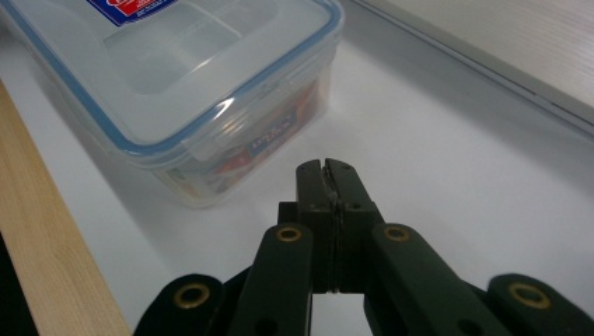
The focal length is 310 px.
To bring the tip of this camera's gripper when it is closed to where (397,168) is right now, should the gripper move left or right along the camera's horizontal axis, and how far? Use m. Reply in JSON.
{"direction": "right", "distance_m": 0.050}

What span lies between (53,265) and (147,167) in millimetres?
108

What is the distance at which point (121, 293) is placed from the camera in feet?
0.514

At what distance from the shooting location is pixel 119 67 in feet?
0.475

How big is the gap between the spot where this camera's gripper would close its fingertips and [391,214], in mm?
71

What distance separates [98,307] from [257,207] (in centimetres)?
9.6

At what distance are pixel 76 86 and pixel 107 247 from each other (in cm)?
8.7

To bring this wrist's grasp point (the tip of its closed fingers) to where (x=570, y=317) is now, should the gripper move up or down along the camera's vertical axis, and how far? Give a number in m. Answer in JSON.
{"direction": "down", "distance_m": 0.018}

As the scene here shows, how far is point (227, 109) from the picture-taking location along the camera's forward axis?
12.8cm

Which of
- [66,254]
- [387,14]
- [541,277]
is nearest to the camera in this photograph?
[541,277]

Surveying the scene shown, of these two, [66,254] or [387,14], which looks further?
[387,14]

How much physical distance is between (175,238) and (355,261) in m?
0.122

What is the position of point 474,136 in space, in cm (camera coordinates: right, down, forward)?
(10.9, -1.9, 18.6)

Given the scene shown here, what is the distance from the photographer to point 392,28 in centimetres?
23.7

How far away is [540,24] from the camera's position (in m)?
0.208

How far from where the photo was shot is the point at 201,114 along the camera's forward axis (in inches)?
4.97

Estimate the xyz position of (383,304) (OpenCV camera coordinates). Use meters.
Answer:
(0.019, 0.029, 0.065)

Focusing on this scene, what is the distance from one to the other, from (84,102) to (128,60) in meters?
0.029

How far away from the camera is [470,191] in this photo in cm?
16.9

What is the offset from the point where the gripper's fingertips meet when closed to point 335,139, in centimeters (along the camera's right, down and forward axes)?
(1.6, -2.4, 8.0)

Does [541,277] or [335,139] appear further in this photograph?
[335,139]

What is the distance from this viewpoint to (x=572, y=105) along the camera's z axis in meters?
0.178

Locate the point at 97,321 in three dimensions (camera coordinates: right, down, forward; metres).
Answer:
(-0.101, 0.078, 0.153)

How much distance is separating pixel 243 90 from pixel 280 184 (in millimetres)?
66

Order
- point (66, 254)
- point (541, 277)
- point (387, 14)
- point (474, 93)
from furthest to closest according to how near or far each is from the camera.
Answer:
point (387, 14) → point (474, 93) → point (66, 254) → point (541, 277)

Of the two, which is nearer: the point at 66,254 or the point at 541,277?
the point at 541,277

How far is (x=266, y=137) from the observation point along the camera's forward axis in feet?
0.589
